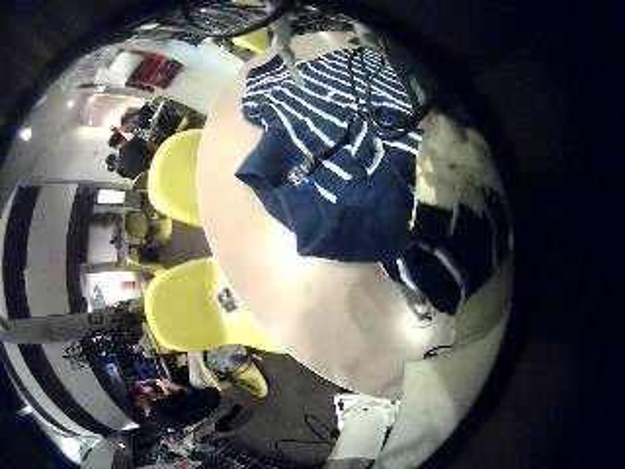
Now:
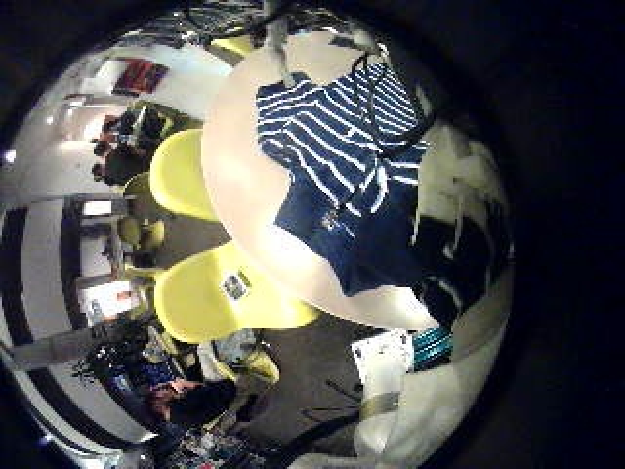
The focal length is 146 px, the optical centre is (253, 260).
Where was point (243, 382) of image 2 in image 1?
[228, 392]
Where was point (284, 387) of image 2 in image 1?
[270, 404]
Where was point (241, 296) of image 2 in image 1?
[233, 309]
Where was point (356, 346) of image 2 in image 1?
[339, 399]
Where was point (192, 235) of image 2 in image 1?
[194, 238]
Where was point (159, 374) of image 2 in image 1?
[147, 369]
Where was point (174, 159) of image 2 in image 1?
[174, 157]
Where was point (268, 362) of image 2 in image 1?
[257, 376]
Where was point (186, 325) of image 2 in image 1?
[172, 331]
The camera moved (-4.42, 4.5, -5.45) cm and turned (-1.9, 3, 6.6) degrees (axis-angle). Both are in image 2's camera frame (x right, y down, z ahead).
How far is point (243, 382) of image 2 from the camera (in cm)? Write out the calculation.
Same point in image 1: (228, 392)
Lens distortion: too large to triangulate
Depth by eye ≈ 95.1 cm
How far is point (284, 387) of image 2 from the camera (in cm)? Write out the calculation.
Same point in image 1: (270, 404)
Lens distortion: too large to triangulate
Depth by eye ≈ 126.7 cm
